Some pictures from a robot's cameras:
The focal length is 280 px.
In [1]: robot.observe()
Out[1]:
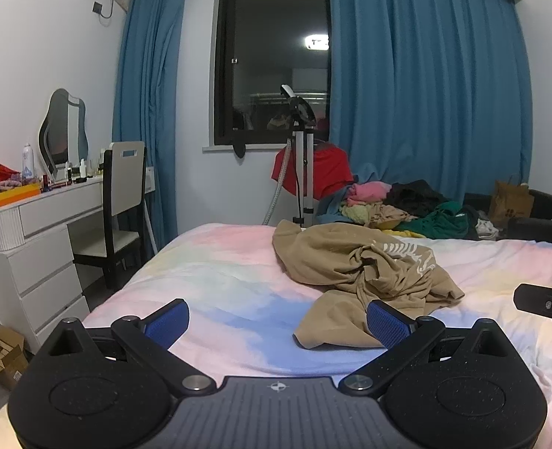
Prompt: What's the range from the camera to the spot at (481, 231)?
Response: 113.0cm

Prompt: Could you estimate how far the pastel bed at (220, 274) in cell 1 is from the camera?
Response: 49.0cm

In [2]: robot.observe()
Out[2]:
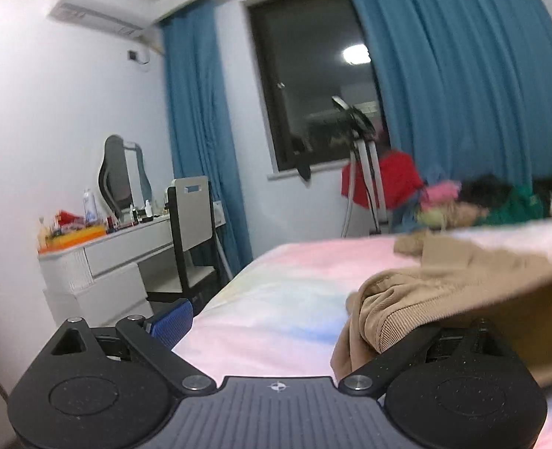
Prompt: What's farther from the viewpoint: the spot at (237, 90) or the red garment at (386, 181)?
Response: the spot at (237, 90)

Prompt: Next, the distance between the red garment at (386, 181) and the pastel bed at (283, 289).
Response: 96.6cm

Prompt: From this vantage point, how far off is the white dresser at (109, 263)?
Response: 95.1cm

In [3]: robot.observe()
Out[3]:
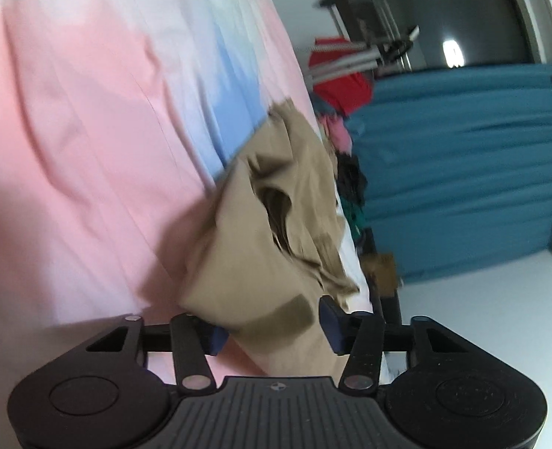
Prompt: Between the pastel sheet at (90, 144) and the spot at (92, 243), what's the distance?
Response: 4.8cm

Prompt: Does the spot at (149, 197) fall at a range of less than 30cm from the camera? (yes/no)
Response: yes

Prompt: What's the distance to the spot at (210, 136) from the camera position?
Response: 20.9cm

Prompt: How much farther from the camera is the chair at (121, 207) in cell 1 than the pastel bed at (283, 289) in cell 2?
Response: 71.2cm

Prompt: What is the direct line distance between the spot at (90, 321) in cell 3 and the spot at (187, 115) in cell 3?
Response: 15.2cm

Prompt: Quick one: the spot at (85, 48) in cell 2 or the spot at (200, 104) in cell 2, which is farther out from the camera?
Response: the spot at (200, 104) in cell 2

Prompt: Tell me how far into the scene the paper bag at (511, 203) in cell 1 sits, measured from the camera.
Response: 122.2cm

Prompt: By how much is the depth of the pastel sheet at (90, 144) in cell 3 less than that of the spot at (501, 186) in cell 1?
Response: 116.1cm

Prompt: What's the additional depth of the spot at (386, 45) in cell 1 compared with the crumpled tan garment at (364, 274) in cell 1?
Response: 89.4cm

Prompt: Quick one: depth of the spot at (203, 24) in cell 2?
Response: 162.4cm

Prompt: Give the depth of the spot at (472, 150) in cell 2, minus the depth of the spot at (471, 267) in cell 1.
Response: 76.3cm

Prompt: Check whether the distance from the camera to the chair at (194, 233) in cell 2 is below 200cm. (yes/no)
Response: yes

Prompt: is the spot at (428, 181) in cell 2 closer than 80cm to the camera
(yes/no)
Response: no

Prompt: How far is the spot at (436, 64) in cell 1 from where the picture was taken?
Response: 130.9cm

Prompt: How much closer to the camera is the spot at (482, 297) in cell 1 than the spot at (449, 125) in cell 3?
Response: 95.1cm

